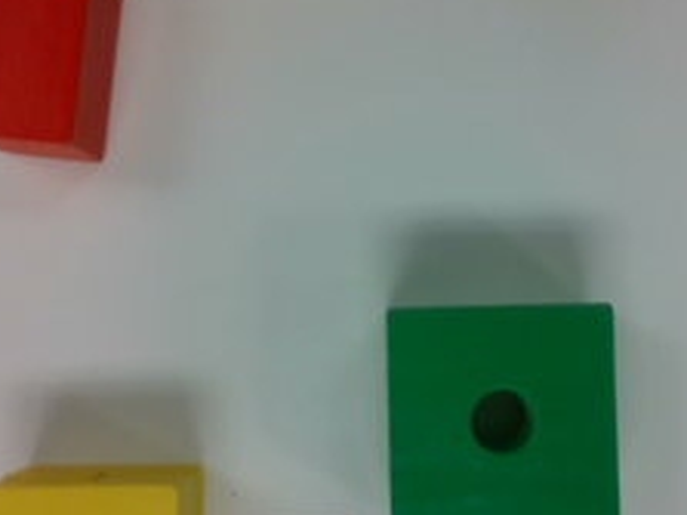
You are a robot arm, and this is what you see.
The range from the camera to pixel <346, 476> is 273mm.
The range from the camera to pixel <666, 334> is 270mm.
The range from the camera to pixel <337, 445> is 273mm.
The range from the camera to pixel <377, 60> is 279mm.
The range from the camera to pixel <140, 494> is 246mm.
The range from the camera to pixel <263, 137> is 280mm.
